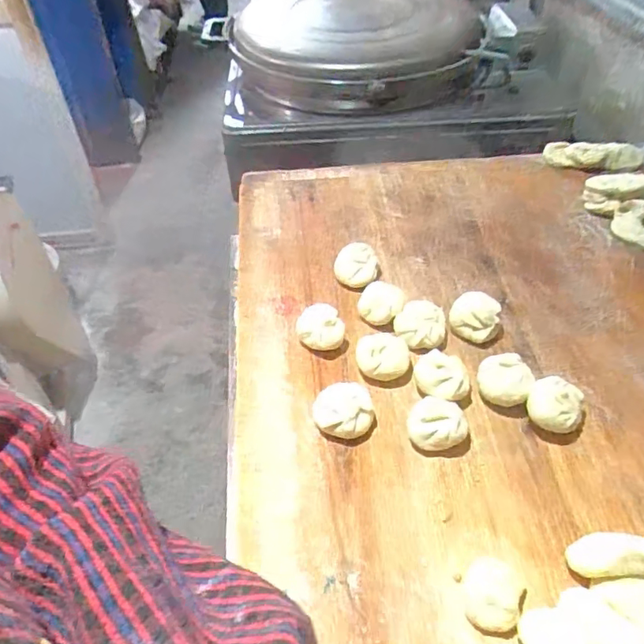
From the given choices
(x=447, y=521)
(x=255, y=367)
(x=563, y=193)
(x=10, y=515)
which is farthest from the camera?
(x=563, y=193)

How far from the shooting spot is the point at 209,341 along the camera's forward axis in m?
1.783

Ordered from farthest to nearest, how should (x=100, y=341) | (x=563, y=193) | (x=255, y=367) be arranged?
(x=100, y=341), (x=563, y=193), (x=255, y=367)

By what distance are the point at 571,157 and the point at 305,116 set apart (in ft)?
2.125

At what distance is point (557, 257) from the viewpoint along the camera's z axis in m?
0.672

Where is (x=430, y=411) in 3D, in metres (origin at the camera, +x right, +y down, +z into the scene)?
(0.097, 0.080, 0.486)

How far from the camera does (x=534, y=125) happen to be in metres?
1.214

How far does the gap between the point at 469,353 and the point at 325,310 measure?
15.9 cm

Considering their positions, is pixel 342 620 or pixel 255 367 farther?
pixel 255 367

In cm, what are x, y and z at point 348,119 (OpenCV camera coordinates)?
(6.0, -45.9, 124.0)

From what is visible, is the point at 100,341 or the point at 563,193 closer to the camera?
the point at 563,193

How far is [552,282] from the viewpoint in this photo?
0.641m

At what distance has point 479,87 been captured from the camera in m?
1.268

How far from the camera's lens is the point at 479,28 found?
1.273 m

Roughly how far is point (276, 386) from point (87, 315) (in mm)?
1517

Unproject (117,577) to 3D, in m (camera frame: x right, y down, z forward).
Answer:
(-0.074, 0.093, 0.198)

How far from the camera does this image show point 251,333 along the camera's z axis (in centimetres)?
59.9

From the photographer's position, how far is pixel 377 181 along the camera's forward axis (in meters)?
0.783

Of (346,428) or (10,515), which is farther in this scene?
(346,428)

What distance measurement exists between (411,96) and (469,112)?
137 millimetres

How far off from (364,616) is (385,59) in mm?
1079

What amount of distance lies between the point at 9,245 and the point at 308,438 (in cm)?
103.1

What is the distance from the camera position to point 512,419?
1.677 ft
